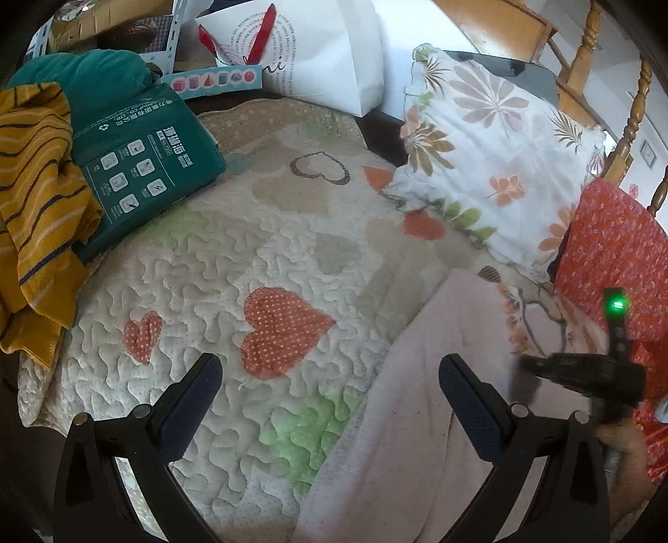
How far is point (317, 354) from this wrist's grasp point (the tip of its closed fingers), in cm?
8.8

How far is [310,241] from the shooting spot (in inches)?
11.77

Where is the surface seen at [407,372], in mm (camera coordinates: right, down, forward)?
(75, 91, 232)

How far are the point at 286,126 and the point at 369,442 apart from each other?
53.0 cm

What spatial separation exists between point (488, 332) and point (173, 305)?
377 millimetres

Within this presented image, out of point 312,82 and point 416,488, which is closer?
point 416,488

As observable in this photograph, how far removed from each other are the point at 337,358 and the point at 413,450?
0.109m

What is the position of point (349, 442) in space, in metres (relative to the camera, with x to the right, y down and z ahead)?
(0.014, 0.126, 0.169)

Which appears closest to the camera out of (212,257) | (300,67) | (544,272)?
(212,257)

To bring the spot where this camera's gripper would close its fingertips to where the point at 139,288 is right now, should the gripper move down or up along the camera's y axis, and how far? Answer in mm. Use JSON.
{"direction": "up", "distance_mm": 27}

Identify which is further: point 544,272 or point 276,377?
point 544,272

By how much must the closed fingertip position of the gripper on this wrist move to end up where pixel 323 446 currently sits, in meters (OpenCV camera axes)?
(-0.005, 0.092, 0.035)

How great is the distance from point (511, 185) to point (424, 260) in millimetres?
261

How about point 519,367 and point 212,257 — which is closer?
point 212,257

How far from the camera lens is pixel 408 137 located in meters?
0.461

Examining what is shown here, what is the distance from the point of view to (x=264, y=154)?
1.280ft

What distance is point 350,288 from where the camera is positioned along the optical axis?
274mm

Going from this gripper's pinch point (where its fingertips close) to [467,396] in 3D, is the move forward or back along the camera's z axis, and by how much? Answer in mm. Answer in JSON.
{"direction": "back", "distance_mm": 54}

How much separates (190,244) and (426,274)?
0.978 feet

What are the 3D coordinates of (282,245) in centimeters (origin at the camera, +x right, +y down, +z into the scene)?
(-5.4, -3.8, 28.0)

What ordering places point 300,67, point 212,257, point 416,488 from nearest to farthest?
point 416,488 < point 212,257 < point 300,67

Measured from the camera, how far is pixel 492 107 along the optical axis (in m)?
0.344

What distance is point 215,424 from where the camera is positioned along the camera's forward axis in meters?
0.152

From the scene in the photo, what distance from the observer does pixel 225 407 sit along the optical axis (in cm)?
16.2

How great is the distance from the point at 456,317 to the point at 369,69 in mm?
563

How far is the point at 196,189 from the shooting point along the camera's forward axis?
0.278 m

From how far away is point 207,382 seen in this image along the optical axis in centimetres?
8.9
